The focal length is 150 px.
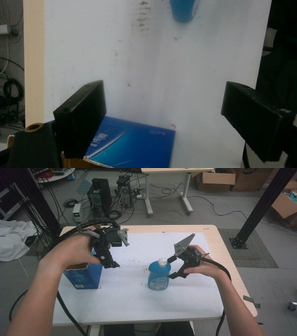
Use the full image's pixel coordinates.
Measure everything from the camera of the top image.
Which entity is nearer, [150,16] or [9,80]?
[150,16]

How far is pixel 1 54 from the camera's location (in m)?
1.258

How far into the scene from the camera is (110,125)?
320 millimetres

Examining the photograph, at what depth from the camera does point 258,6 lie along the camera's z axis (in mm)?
277

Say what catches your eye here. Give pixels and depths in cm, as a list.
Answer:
- carton [129, 147]: 24.7 cm

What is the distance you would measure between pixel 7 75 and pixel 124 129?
1501 mm

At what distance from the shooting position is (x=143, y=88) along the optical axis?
0.344 meters

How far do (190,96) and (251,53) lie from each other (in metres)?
0.139

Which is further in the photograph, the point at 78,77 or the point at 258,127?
the point at 78,77

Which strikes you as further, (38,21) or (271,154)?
(38,21)

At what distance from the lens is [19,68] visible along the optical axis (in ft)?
4.068

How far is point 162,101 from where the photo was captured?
33.6 cm

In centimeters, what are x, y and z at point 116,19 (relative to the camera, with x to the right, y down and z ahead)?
(-7.4, -14.7, 34.2)

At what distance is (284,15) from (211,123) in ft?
1.153

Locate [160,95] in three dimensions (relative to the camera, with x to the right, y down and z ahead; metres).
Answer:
(0.025, 0.025, 0.336)

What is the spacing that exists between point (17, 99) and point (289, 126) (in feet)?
5.580

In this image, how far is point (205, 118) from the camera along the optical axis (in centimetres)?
31.9

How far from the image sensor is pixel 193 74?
31.5cm
